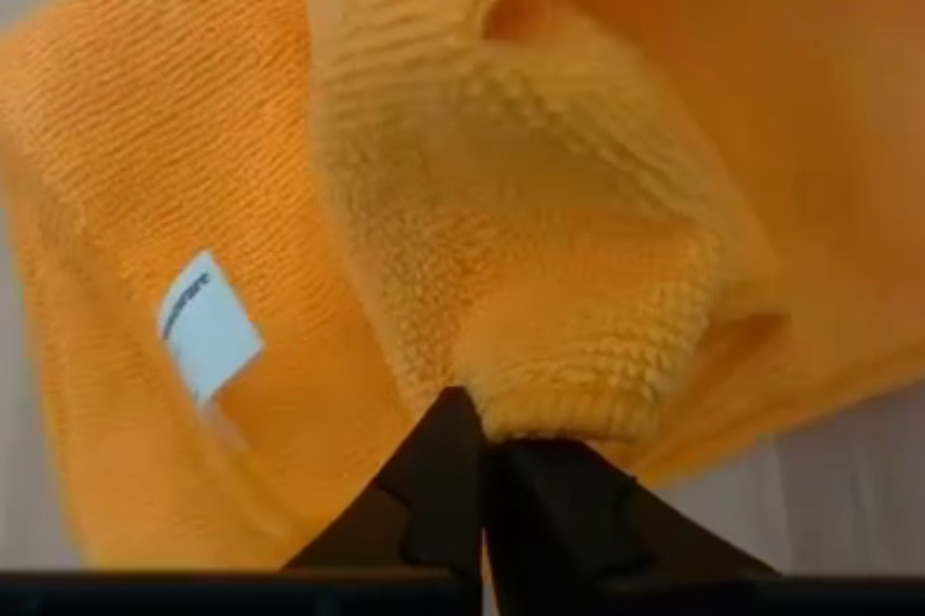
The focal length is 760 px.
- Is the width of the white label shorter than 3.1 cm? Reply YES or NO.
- YES.
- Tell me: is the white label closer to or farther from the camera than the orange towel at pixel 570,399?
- Farther.
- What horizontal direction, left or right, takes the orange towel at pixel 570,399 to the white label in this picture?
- Left.
